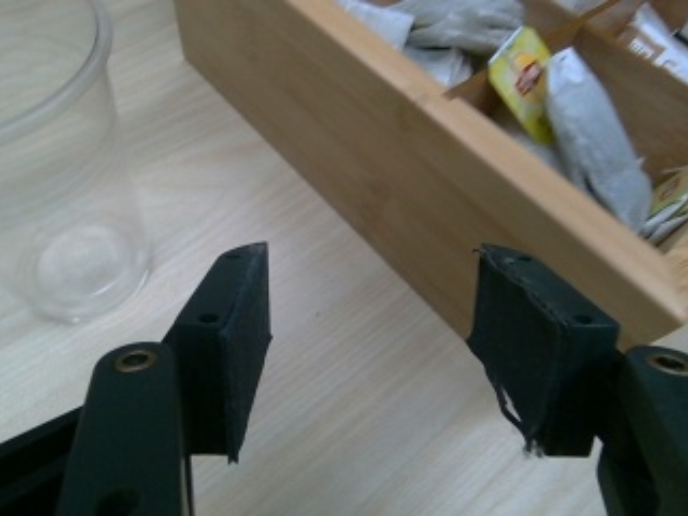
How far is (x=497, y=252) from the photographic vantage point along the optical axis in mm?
102

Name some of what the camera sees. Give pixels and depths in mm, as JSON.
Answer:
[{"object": "small paper tea bags", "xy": [583, 134], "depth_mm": 131}]

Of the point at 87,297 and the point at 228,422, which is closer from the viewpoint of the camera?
the point at 228,422

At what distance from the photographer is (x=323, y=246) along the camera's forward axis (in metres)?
0.19

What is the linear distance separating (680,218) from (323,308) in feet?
0.38

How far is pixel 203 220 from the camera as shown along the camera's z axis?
0.19m

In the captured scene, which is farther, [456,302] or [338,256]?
[338,256]

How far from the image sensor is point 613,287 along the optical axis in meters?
0.11

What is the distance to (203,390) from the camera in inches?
2.92

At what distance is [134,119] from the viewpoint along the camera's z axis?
21.6cm

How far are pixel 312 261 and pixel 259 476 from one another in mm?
80

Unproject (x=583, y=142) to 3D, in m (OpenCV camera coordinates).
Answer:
(0.067, -0.032, 0.131)

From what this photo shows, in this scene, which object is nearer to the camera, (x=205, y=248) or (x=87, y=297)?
(x=87, y=297)

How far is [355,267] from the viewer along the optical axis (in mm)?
187

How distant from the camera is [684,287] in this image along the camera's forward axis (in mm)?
106

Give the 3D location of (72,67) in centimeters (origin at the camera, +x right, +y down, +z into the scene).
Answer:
(-7.4, -5.2, 12.5)

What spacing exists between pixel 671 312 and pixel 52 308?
0.17 m

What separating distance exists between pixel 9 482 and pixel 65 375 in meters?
0.10
